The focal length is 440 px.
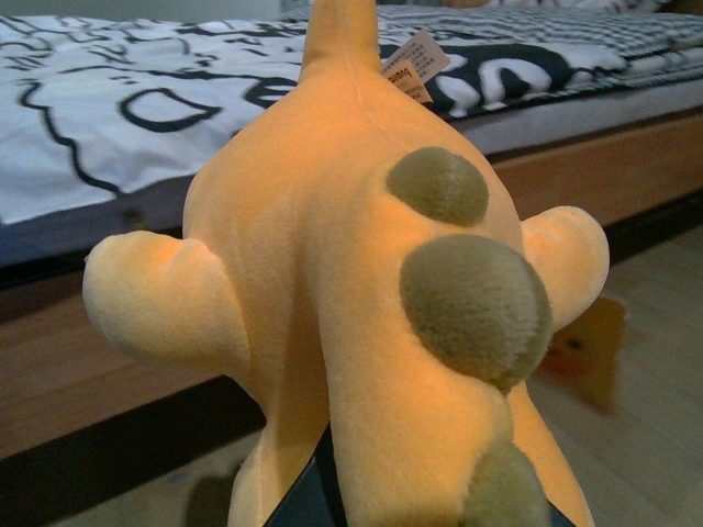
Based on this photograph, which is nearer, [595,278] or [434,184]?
[434,184]

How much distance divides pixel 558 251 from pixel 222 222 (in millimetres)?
117

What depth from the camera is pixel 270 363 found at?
0.115 metres

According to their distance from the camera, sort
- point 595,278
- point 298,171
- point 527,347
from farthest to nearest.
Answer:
1. point 595,278
2. point 298,171
3. point 527,347

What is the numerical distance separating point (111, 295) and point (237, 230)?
4.0 centimetres

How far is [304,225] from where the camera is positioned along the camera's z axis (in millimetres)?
100

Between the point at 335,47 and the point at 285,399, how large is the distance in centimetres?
13.3

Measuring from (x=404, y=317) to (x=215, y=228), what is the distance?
0.080 meters

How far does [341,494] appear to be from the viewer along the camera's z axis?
6.2cm

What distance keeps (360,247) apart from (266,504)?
0.080m

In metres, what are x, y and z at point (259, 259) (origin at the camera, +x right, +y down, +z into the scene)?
(-0.023, -0.002, 0.111)

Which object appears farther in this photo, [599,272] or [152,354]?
[599,272]

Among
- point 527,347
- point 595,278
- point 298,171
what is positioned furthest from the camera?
point 595,278

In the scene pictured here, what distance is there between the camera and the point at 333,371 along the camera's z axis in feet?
0.222

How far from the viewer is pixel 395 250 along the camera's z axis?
63 mm

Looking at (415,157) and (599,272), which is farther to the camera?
(599,272)

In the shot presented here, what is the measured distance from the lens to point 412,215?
66 mm

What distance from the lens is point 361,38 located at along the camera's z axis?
17.1cm

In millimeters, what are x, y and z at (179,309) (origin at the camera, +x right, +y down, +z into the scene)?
(-46, 11, 116)

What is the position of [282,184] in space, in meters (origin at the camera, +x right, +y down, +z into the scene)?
(-0.017, -0.021, 0.111)

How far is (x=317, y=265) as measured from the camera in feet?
0.280

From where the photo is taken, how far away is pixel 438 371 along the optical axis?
0.058m
